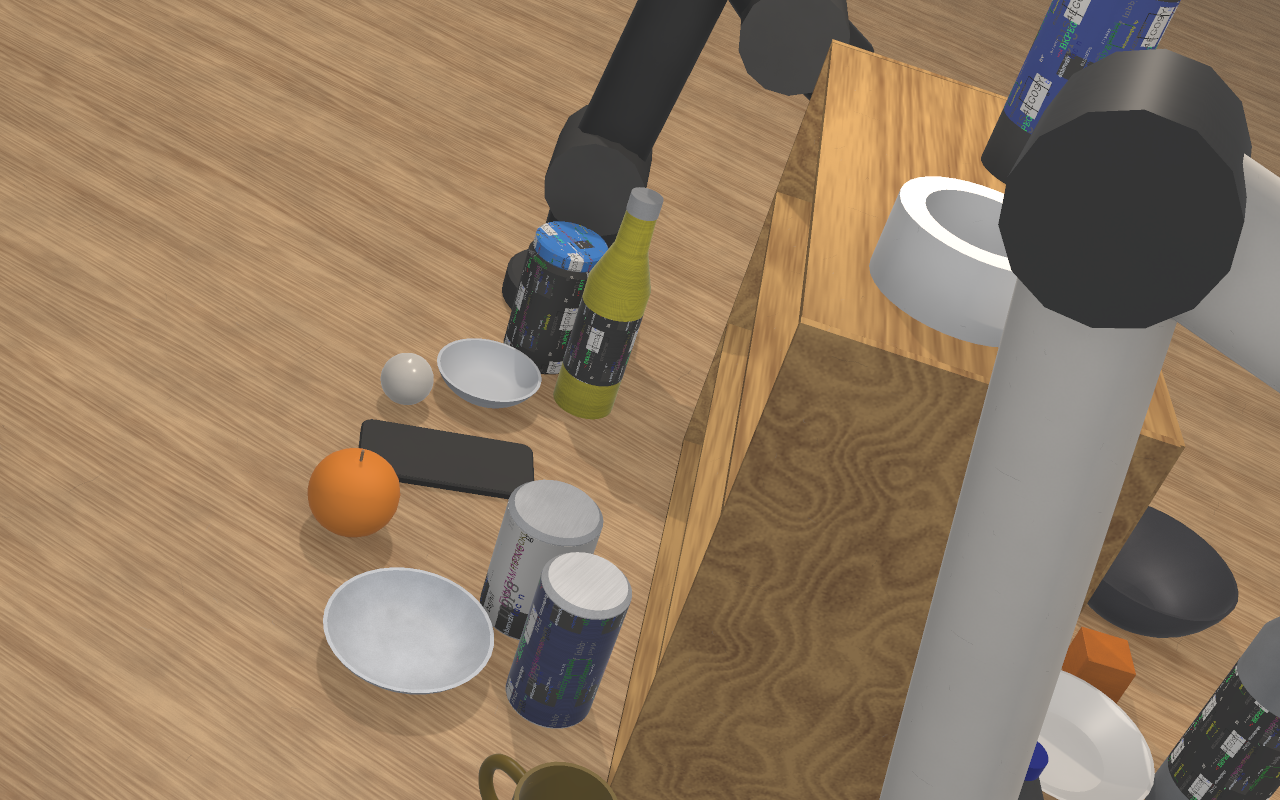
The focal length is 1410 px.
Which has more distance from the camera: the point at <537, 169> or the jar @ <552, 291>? The point at <537, 169>
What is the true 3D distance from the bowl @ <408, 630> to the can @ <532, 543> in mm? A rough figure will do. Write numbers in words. One hundred twenty-one millimetres
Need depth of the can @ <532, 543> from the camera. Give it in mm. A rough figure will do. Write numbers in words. One thousand thirty-nine millimetres
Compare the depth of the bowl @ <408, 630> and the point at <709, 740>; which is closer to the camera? The point at <709, 740>
